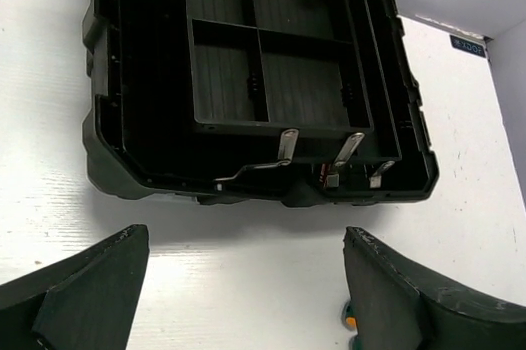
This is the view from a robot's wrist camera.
Query: What's the fingertip-to-target distance if the target is the toolbox seen at (244,84)?
Result: 20.4 cm
